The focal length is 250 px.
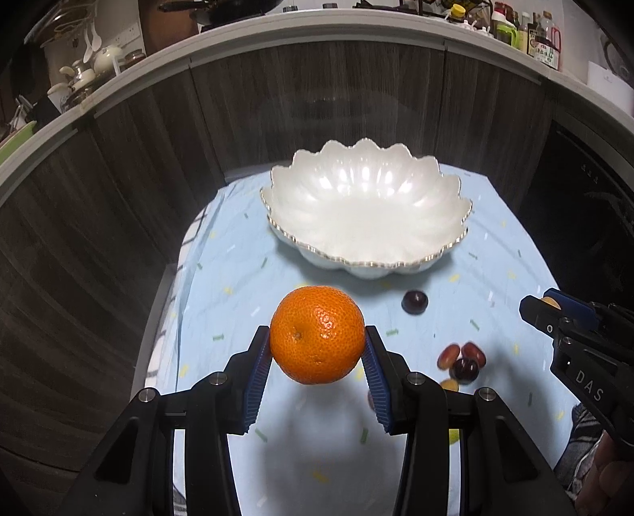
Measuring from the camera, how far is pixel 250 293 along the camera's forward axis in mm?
289

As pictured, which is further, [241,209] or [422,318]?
[241,209]

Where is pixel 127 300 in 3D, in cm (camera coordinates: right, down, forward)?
(-61.7, 13.0, 62.5)

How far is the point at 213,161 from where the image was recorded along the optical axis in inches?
23.23

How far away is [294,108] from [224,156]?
22.3cm

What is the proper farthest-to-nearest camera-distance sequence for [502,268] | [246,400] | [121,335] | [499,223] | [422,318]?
1. [121,335]
2. [499,223]
3. [502,268]
4. [422,318]
5. [246,400]

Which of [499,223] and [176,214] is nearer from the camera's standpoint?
[499,223]

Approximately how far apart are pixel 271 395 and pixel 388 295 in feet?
0.56

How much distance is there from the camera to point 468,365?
7.38 inches

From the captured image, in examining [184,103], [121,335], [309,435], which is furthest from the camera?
[121,335]

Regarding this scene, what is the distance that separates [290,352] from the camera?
0.10 m

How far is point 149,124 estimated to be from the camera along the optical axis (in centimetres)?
46.9

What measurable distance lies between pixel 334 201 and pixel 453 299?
0.23m

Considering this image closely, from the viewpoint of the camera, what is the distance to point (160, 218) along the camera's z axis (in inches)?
28.11

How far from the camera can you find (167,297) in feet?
2.84

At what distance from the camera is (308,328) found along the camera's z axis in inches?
3.88

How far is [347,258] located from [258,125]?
1.411 feet

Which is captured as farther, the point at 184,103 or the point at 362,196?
the point at 184,103

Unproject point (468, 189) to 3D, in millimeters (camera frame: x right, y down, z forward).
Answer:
(290, -135, 400)

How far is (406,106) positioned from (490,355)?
1.827 feet

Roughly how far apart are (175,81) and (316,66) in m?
0.33

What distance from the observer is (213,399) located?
2.35 inches

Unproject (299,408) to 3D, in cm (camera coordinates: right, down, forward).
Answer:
(-1.6, 14.0, 20.0)
